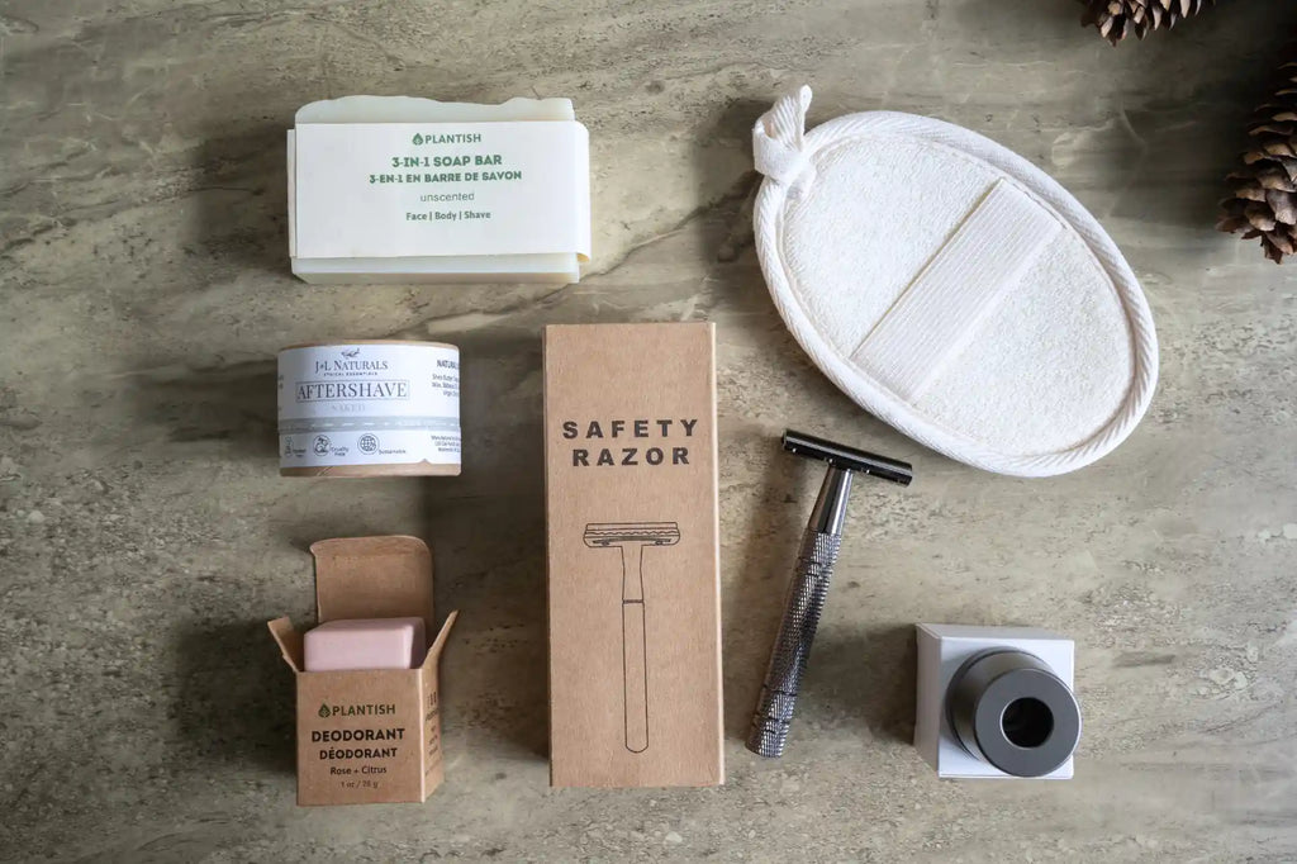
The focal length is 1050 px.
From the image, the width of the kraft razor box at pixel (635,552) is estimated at 0.05 m.
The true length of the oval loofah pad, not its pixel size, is 0.16 m.
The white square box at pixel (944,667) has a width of 0.05 m.
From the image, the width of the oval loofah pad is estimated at 0.10 m.
